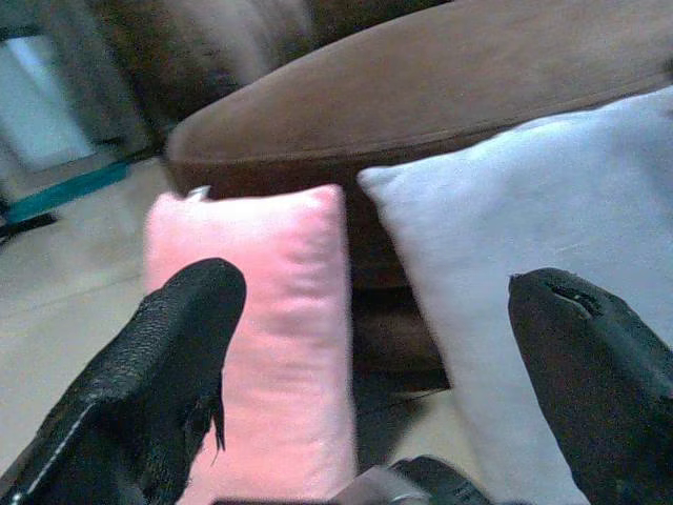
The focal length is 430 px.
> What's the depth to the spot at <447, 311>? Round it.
Roughly 12 inches from the viewpoint.
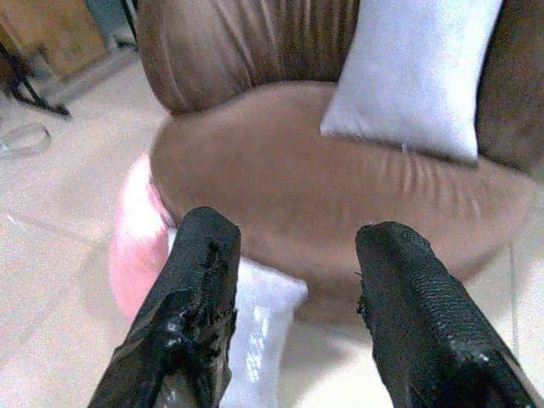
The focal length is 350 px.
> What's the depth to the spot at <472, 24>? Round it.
Roughly 22 inches from the viewpoint.
